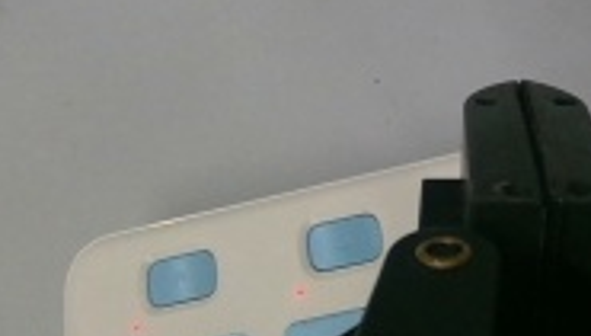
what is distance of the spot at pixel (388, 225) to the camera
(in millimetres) The distance from the camera to the spot at pixel (388, 225) is 166 millimetres.
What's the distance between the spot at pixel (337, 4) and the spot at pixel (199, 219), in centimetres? The 3D distance between the spot at pixel (337, 4) and the spot at pixel (199, 219) comes to 8.0 centimetres.
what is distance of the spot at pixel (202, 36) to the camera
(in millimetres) The spot at pixel (202, 36) sits 234 millimetres from the camera.
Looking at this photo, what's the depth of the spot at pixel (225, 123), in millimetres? Along the camera's viewing axis, the spot at pixel (225, 123) is 223 millimetres out.
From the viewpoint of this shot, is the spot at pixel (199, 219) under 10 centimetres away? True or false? false
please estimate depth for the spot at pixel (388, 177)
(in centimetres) The range from the camera to the spot at pixel (388, 177) is 17.0 centimetres.
